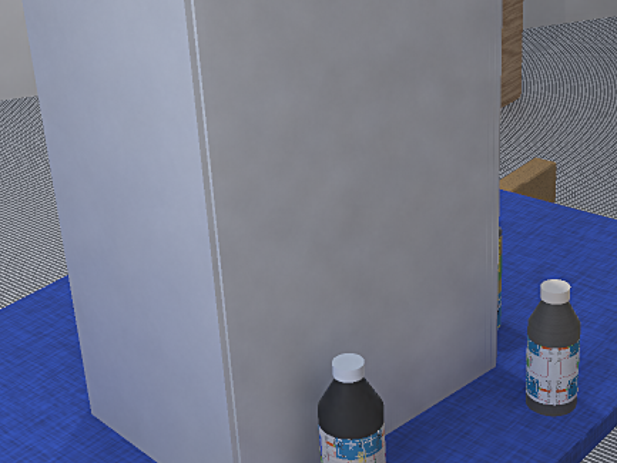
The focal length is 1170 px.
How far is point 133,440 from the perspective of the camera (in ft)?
4.16

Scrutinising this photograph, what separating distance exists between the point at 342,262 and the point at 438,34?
0.775 ft

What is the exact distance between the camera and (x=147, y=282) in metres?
1.12

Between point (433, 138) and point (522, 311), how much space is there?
389 mm

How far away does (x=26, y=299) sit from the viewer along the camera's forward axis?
1.57 m

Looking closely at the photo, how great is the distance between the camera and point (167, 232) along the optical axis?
1.06 m

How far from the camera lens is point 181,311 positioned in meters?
1.09

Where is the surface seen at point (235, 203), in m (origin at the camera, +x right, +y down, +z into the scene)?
(-0.063, -0.025, 1.011)

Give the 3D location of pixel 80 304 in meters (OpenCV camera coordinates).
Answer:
(-0.244, 0.078, 1.248)

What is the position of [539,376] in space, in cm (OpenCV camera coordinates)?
(24.6, 15.5, 126.1)

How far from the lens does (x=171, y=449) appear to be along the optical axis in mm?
1203

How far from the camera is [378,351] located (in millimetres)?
1209

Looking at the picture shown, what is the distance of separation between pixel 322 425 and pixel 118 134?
332mm

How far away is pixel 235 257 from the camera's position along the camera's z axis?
103.1 centimetres

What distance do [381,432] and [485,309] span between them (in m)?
0.26

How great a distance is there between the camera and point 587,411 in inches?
50.47

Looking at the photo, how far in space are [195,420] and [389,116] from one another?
0.35 meters

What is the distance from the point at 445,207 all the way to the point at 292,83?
0.27 meters
